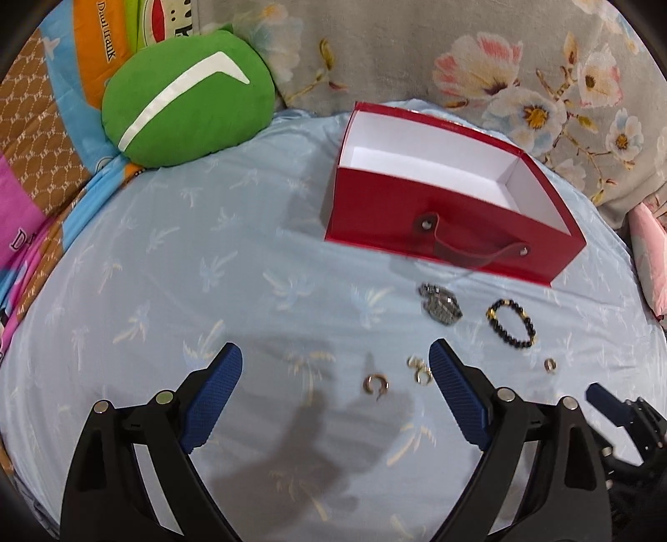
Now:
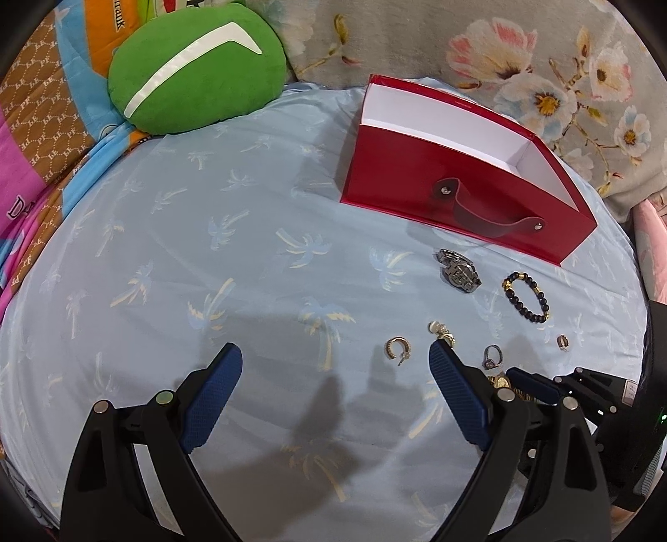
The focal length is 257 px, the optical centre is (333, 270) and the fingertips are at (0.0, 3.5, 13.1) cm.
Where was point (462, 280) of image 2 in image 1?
[442, 314]
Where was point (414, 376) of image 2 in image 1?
[391, 410]
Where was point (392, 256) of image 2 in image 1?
[373, 293]
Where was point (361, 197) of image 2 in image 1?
[344, 234]
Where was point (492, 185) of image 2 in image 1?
[475, 215]
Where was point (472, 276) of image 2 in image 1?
[453, 310]
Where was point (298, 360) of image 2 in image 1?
[282, 395]
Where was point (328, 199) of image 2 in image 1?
[313, 237]
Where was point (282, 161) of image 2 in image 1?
[269, 197]
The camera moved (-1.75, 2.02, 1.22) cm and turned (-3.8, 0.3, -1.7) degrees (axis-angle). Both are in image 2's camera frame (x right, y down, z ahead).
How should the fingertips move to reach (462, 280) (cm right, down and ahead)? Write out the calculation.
Same point in image 1: (442, 314)
Lens distortion: too large to triangulate
Depth by eye ≈ 21.5 cm
Right of the camera ≈ 11.8 cm
Down from the camera ≈ 0.9 cm
Offset = (right, down, depth) - fingertips = (11.8, 0.9, 21.5) - (0.0, 3.5, 13.1) = (11.8, -2.6, 8.4) cm
Between the fingers? no
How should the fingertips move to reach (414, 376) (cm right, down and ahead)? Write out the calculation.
Same point in image 1: (391, 410)
Lens distortion: noticeable, but triangulation still works here
Without the rotation = (391, 410) rotated by (3.8, -0.3, 1.7) degrees = (384, 390)
Disparity in x = 384 - 414 = -30 px
Pixels from centre = 384 - 333 = 51 px
Depth = (focal length × move right - pixels from centre × move ahead) / disparity = (257 × (-1.75) - 51 × 1.22) / (-30) = (-449.75 - 62.22) / (-30) = -511.97 / (-30) = 17.1 cm
Right of the camera ≈ 5.9 cm
Down from the camera ≈ 7.7 cm
Offset = (right, down, depth) - fingertips = (5.9, 7.7, 17.1) - (0.0, 3.5, 13.1) = (5.9, 4.2, 4.0) cm
Between the fingers? no
